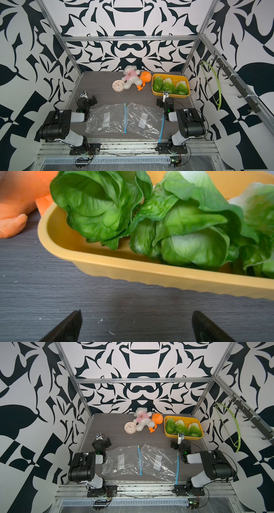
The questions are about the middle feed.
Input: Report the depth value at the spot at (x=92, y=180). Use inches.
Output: Measured from the camera, the spot at (x=92, y=180) is 4.6in away.
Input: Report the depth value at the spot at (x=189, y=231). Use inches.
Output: Measured from the camera, the spot at (x=189, y=231) is 4.2in away.
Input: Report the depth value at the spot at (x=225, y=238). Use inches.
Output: Measured from the camera, the spot at (x=225, y=238) is 4.1in away.
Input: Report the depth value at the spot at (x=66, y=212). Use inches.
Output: Measured from the camera, the spot at (x=66, y=212) is 5.0in away.
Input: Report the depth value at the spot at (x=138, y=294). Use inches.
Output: Measured from the camera, the spot at (x=138, y=294) is 5.9in away.
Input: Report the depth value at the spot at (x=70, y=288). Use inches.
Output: Measured from the camera, the spot at (x=70, y=288) is 5.9in away.
